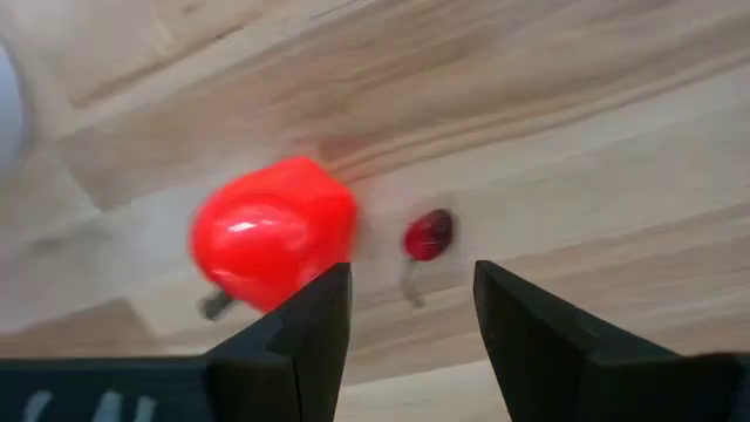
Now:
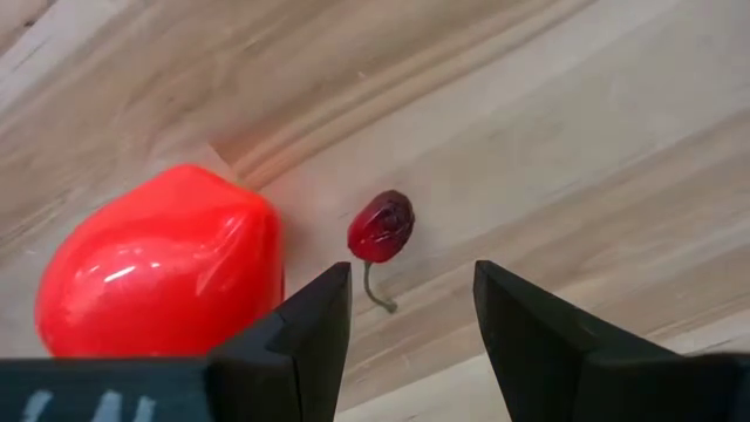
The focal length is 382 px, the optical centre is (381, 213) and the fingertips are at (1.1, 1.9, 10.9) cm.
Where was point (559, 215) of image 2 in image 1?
[572, 257]
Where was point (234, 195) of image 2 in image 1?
[329, 186]
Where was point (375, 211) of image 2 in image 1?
[427, 222]
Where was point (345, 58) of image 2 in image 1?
[432, 106]
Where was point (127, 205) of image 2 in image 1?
[259, 179]
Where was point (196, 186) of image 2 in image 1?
[306, 174]
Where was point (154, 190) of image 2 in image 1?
[280, 171]
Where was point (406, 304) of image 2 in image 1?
[431, 302]
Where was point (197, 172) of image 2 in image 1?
[309, 164]
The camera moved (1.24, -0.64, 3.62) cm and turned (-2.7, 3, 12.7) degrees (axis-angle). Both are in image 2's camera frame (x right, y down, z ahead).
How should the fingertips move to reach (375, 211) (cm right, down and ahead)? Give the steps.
Match in image 1: (427, 222)
Lens distortion: small
With the camera's turn undone = (427, 222) rotated by (2.7, -3, -12.7) degrees = (406, 196)
Shift in x = 406 - 375 = 31 px
Pixels from centre = 406 - 381 = 25 px
Depth = (focal length * move right - pixels from centre * move ahead) / shift = (382 * 1.24 - 25 * 3.62) / 31 = (473.68 - 90.5) / 31 = 383.18 / 31 = 12.4 cm
Right of the camera = (x - centre x) * depth / focal length = (375 - 381) * 12.4 / 382 = -0.2 cm
Down from the camera = (y - centre y) * depth / focal length = (211 - 213) * 12.4 / 382 = -0.1 cm
From the fingertips = (right, down, depth) - fingertips = (-0.2, -0.1, 12.4) - (1.1, 1.9, 10.9) = (-1.3, -2.0, 1.5) cm
Would closing now pinch that exact spot? no
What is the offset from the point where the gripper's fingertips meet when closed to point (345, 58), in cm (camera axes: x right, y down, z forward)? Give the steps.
Match in image 1: (432, 106)
Lens distortion: small
With the camera's turn undone = (432, 106) rotated by (2.7, -3, -12.7) degrees = (386, 80)
Shift in x = 386 - 345 = 41 px
Pixels from centre = 386 - 381 = 5 px
Depth = (focal length * move right - pixels from centre * move ahead) / shift = (382 * 1.24 - 5 * 3.62) / 41 = (473.68 - 18.1) / 41 = 455.58 / 41 = 11.1 cm
Right of the camera = (x - centre x) * depth / focal length = (345 - 381) * 11.1 / 382 = -1.0 cm
Down from the camera = (y - centre y) * depth / focal length = (58 - 213) * 11.1 / 382 = -4.5 cm
From the fingertips = (right, down, depth) - fingertips = (-1.0, -4.5, 11.1) - (1.1, 1.9, 10.9) = (-2.1, -6.4, 0.2) cm
Would closing now pinch that exact spot? no
